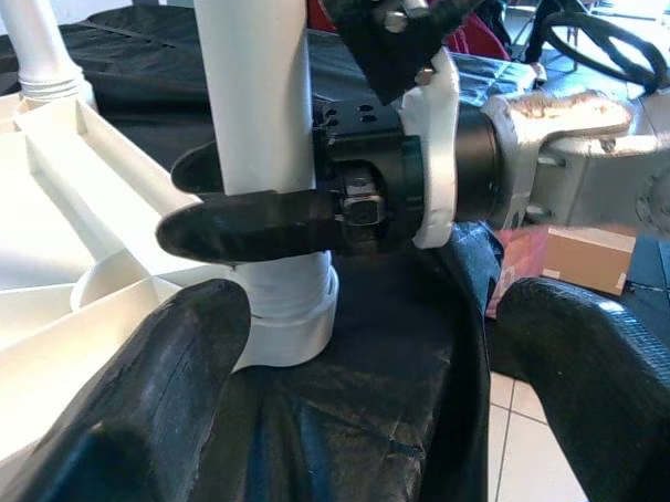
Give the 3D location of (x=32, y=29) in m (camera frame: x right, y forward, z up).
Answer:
(-0.250, 0.369, 0.183)

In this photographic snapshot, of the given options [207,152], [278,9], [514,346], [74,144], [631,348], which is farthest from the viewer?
[74,144]

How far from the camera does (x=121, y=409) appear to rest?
59 millimetres

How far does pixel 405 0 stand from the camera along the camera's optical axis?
12.7cm

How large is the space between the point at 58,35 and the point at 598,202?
17.11 inches

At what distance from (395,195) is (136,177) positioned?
0.669 ft

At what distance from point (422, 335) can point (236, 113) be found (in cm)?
15.3

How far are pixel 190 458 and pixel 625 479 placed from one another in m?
0.066

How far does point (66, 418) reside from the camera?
0.200 ft

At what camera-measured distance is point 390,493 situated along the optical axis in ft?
0.622

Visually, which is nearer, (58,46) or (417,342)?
(417,342)

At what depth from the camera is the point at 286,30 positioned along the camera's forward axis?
0.148 m

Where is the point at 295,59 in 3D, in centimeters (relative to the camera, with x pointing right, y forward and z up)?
(-1.4, 15.6, 6.7)

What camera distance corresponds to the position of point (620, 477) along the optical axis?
0.214 ft

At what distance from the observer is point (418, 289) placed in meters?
0.270

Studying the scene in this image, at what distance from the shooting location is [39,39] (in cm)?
37.4

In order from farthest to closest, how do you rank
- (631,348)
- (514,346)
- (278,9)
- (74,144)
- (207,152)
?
(74,144), (207,152), (278,9), (514,346), (631,348)

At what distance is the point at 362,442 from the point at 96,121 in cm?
30.5

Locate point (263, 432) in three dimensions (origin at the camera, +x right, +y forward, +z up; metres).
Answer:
(-0.033, 0.207, -0.084)

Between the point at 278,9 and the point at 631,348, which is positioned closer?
the point at 631,348

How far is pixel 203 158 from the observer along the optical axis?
0.665ft

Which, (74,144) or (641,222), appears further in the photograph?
(74,144)

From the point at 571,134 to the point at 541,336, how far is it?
110 millimetres
